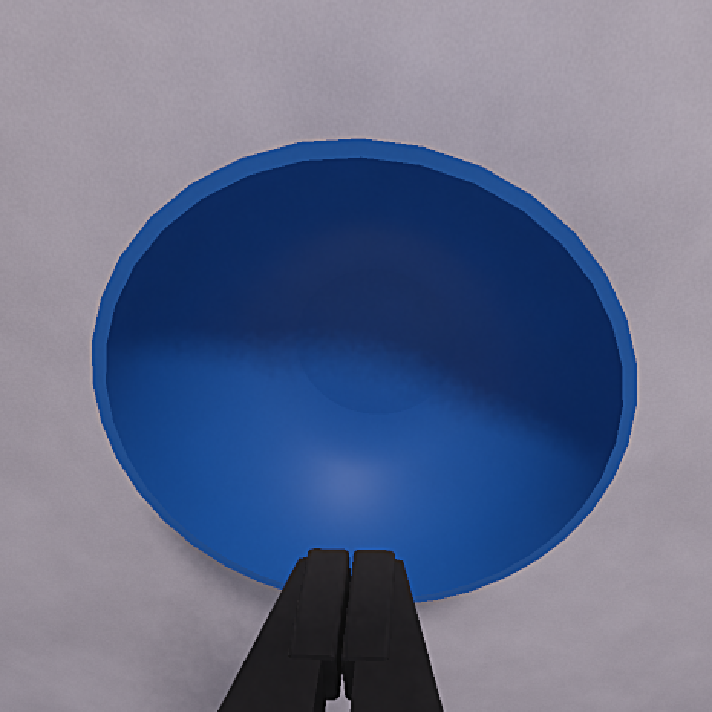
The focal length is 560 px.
If the gripper moves 2 inches in the direction it points, is it still short of pixel column 679, row 627, or not? True or false?
true
If the gripper moves 2 inches in the direction it points, is it still short of the bowl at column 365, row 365, or not? True or false?
true
If the gripper moves 6 inches in the direction it points, is it still short of pixel column 692, row 155, or not? True or false?
false
Do you need to move left to be aligned with pixel column 692, row 155? True or false?
false
Would the gripper have to move left or right to meet pixel column 679, row 627? Tell me briefly.
Hmm, right.
